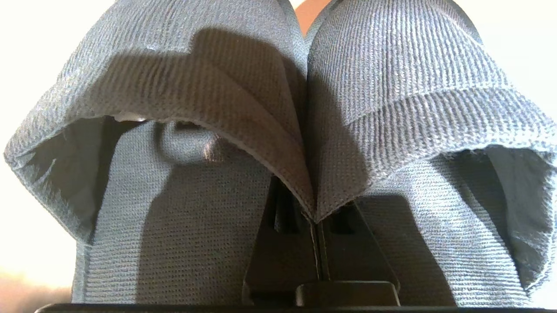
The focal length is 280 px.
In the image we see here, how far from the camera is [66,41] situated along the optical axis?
0.984ft

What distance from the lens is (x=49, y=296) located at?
17.01 inches

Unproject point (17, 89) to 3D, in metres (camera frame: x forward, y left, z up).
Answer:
(0.322, 0.305, 0.078)

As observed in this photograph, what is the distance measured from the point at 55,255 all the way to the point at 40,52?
28.4cm

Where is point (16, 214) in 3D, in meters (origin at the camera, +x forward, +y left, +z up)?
(0.382, 0.363, -0.081)

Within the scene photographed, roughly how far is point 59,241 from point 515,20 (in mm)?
607

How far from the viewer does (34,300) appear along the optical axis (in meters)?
0.437

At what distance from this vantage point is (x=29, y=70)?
1.029 ft

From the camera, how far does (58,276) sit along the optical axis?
41.6cm

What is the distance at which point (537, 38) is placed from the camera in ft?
0.884

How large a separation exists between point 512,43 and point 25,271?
2.264ft

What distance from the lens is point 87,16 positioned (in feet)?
0.953

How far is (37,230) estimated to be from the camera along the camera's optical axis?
1.277ft

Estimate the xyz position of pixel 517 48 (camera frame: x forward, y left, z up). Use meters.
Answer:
(0.273, -0.234, 0.107)

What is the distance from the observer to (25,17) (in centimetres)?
29.5
